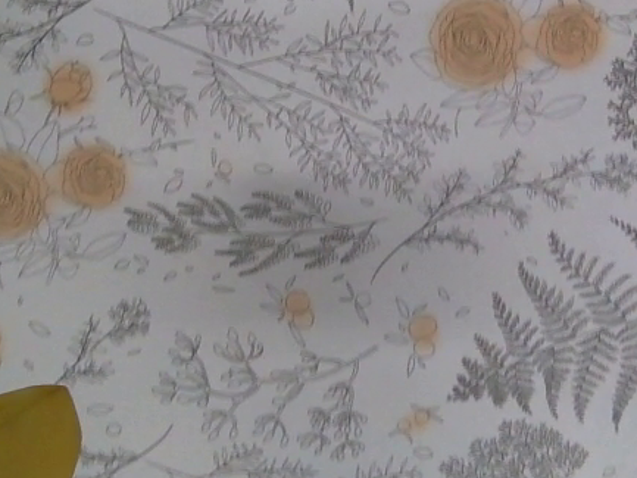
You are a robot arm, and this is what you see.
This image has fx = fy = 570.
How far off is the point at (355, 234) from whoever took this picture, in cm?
The depth is 26 centimeters.
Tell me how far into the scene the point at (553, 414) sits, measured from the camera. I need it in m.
About 0.27 meters from the camera.
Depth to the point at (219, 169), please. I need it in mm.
About 251 millimeters.
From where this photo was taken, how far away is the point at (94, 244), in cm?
It's roughly 26 centimeters from the lens.
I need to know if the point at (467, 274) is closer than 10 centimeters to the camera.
No
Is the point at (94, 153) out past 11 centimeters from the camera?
Yes
